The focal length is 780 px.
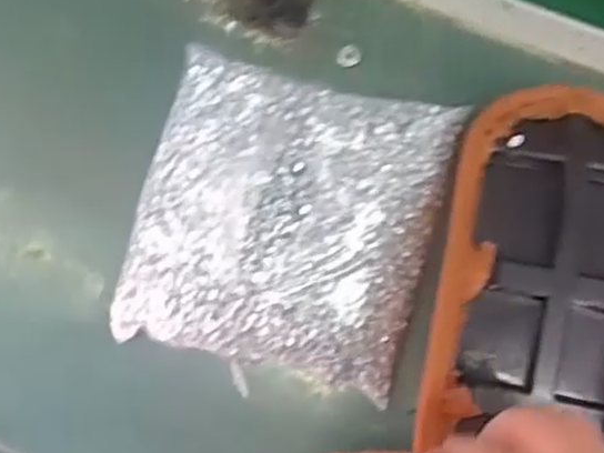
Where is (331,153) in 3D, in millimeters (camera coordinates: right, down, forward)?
(23, -59, 633)

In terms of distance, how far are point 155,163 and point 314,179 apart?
136 mm

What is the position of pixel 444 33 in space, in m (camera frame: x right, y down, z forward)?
(0.124, -0.168, 0.682)

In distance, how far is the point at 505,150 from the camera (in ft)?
2.04

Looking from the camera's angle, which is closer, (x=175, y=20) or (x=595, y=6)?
(x=175, y=20)

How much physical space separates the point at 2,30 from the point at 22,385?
1.070ft

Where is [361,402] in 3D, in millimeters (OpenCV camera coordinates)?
(49, 146, 647)

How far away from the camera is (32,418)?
0.68 m

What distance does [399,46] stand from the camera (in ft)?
2.28

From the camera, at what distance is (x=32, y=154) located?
707 mm

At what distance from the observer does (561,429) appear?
40.2cm

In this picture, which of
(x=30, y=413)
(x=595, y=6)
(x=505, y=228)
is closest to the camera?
(x=505, y=228)

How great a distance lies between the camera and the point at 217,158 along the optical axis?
635mm

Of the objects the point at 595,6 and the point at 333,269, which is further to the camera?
the point at 595,6

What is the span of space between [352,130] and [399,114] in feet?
0.14

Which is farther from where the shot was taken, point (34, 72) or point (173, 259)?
point (34, 72)

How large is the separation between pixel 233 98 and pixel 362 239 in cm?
16.1

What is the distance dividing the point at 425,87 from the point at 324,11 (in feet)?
0.38

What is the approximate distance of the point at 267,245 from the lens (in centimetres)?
61.9

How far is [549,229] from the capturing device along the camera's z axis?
59.2cm

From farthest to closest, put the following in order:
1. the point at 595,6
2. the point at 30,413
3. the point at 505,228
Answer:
the point at 595,6 > the point at 30,413 > the point at 505,228

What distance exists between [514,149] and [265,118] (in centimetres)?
20.0

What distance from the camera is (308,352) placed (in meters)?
0.62
